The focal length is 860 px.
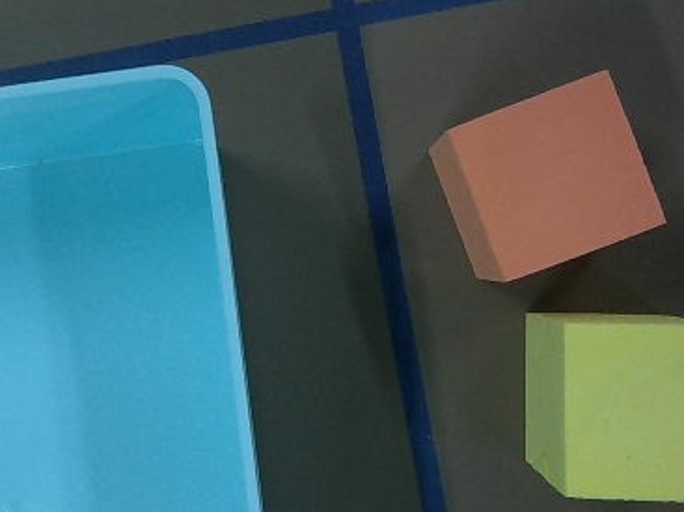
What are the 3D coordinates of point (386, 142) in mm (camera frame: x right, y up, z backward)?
(20, 51, -392)

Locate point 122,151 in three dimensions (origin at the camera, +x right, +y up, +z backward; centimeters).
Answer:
(-10.0, 4.8, -38.7)

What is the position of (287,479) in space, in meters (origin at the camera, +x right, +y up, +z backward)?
(-0.025, -0.101, -0.392)

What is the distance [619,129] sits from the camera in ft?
1.111

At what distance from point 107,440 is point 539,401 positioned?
19.1 cm

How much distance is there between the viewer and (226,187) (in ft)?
1.278

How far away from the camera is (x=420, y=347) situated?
1.289ft

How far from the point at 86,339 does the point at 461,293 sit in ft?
0.560

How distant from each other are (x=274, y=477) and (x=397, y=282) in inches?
4.11

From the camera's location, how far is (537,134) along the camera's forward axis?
0.338 m

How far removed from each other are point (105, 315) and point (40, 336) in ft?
0.104

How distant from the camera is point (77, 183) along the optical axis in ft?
1.269

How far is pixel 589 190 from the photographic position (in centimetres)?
33.8

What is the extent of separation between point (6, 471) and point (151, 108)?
0.185 m

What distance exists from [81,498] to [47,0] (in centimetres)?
22.9

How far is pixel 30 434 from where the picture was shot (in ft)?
1.270

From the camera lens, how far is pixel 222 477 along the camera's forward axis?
1.278 feet

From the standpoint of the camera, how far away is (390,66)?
391mm
